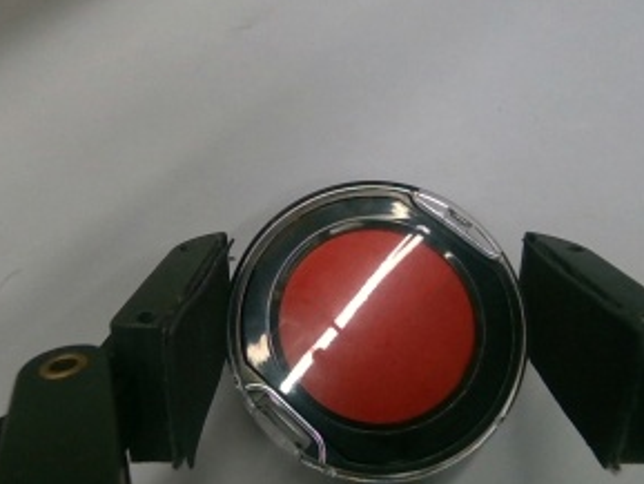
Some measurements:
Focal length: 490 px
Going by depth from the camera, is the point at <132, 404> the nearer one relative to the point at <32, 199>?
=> yes
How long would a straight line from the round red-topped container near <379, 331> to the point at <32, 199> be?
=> 10.1 centimeters
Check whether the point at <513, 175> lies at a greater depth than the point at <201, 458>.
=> yes
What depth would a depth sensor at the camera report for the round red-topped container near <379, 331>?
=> 8.4 centimeters
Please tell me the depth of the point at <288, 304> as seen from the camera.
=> 8.6 centimeters
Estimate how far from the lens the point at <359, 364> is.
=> 8.2 centimeters
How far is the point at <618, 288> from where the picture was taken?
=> 7.1 centimeters
